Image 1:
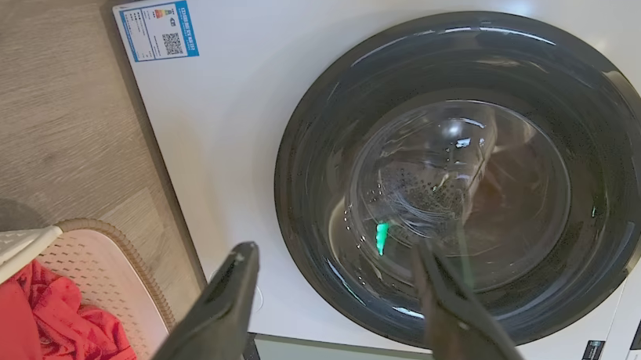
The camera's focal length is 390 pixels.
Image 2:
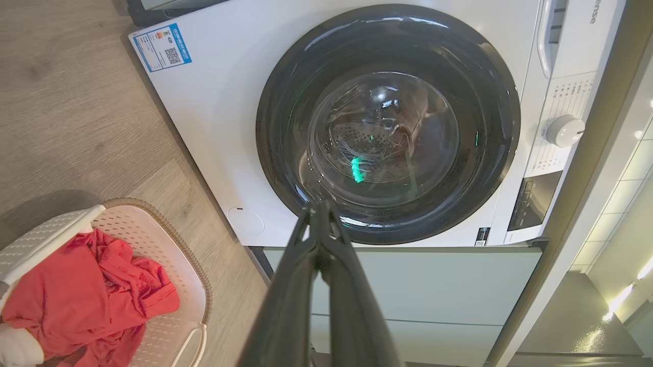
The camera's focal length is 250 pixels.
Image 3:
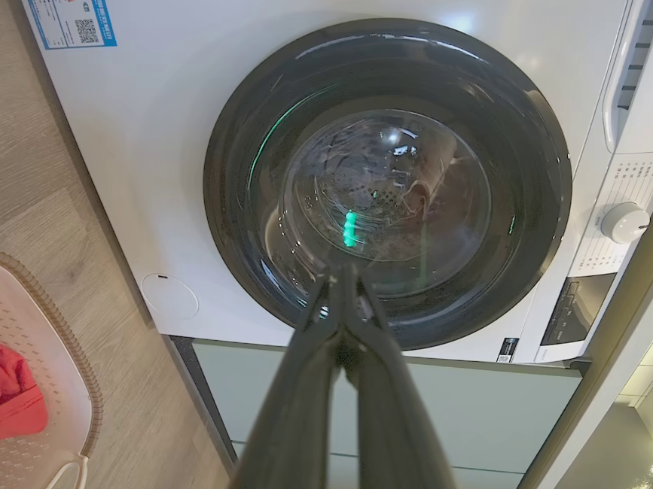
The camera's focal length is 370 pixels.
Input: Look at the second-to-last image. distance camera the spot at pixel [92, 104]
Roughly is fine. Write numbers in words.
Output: forty-three centimetres
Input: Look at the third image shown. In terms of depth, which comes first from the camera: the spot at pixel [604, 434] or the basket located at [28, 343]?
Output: the basket located at [28, 343]
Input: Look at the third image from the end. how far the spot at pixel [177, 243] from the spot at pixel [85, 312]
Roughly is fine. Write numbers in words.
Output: twenty-six centimetres
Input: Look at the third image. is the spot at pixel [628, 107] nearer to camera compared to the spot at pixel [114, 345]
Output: yep
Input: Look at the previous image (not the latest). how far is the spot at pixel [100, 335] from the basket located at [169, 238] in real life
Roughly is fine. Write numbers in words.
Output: seventeen centimetres
